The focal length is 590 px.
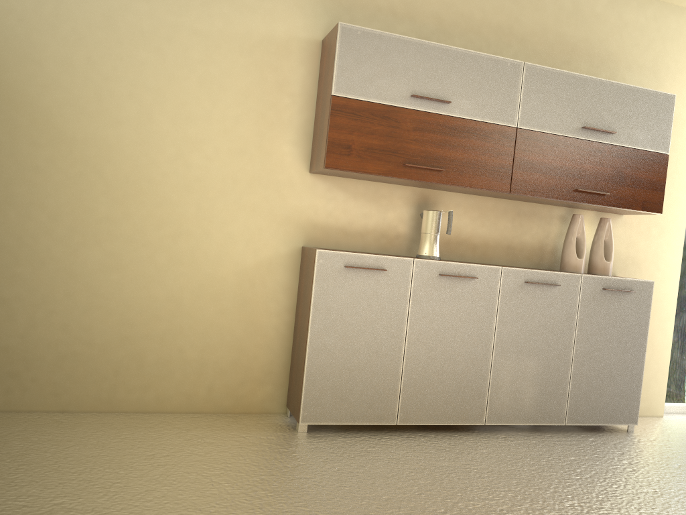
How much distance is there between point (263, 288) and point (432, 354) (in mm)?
1062

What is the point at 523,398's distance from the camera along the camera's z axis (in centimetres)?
367

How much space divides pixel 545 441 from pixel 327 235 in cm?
180

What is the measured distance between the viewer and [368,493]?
257cm

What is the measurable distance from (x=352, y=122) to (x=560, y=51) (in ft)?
5.67

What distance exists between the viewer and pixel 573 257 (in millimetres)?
3864

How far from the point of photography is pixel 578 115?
3669 millimetres

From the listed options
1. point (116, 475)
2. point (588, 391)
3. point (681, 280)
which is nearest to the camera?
point (116, 475)

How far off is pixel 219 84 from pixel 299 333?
1.49 m

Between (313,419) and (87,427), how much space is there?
3.84ft

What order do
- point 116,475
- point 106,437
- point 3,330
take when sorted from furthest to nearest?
point 3,330 → point 106,437 → point 116,475

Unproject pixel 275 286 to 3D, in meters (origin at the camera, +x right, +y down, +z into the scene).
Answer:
(-0.40, 0.17, 3.52)

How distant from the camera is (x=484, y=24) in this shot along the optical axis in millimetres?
3820

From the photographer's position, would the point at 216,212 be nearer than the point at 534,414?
Yes

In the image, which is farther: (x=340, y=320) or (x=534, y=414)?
(x=534, y=414)

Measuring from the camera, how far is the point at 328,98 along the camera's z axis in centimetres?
326

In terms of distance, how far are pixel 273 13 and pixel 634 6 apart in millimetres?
2567

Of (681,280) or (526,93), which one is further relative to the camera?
(681,280)

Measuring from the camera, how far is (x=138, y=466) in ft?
8.58

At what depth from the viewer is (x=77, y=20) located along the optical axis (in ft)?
10.2

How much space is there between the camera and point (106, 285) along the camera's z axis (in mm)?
3241

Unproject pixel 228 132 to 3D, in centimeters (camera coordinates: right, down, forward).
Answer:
(-65, -71, 339)

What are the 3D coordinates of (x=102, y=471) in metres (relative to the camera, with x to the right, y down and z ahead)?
(-1.02, 0.91, 2.53)
